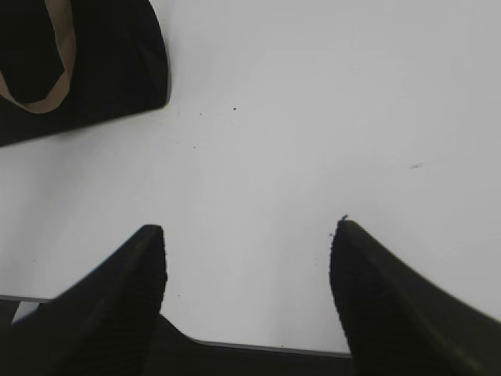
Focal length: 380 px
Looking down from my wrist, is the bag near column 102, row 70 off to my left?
yes
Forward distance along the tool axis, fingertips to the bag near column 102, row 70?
36.2 cm
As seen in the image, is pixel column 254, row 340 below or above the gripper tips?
below
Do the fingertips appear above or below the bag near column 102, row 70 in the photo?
below
